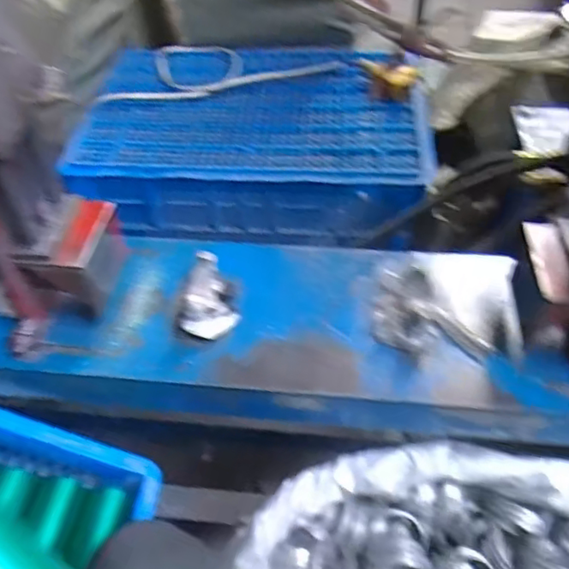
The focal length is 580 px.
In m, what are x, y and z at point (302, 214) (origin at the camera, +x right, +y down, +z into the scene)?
(0.033, -0.126, 1.047)

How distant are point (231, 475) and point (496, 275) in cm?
62.0

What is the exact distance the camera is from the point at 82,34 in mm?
912

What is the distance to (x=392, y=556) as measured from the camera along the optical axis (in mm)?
548

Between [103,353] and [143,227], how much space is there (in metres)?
0.51

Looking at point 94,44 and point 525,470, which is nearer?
point 525,470

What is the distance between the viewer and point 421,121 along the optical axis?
103.3cm

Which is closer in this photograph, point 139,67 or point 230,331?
point 230,331

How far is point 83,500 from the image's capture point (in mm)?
626

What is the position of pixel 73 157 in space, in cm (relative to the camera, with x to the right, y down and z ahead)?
(-35.4, -21.3, 97.4)

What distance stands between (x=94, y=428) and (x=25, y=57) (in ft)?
2.37

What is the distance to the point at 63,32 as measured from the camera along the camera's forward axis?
2.847 feet

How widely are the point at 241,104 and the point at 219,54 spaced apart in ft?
0.54

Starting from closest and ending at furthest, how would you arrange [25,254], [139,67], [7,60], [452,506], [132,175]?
[7,60] < [25,254] < [452,506] < [132,175] < [139,67]

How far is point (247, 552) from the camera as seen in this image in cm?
55.8

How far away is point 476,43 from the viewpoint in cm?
143.6

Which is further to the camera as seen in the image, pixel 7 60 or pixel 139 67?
pixel 139 67

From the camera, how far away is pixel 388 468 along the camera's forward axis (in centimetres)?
58.6

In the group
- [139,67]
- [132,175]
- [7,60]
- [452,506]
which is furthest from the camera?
[139,67]

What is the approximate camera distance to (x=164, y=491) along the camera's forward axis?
86.6 centimetres

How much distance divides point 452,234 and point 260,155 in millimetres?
369

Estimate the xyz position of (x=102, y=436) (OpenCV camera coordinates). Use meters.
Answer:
(-0.325, 0.271, 1.037)

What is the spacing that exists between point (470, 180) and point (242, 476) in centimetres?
61.7
